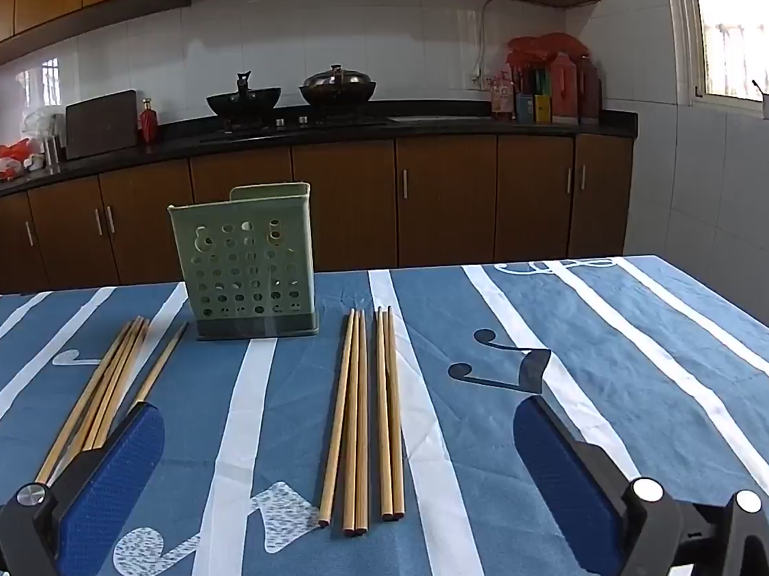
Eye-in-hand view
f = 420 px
**If the pale green perforated utensil holder near x=244, y=253 were pushed sideways toward the image's middle, would it go left or right?
A: left B: right**
B

**If a crop mistakenly cut the pale green perforated utensil holder near x=244, y=253 out of the photo, which half was removed, right or left?
A: left B: right**
A

